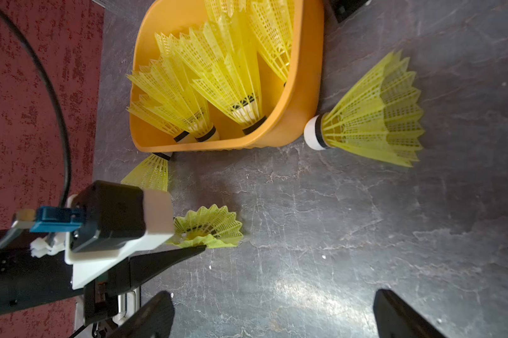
Operator: When the stray shuttlecock at (148, 176) is dragged toward the photo's centre, which side of it leads, left or right?
Robot: right
Operator: If the photo were rotated 360 degrees, which side would the stray shuttlecock at (148, 176) end up on, right or left?
Robot: left
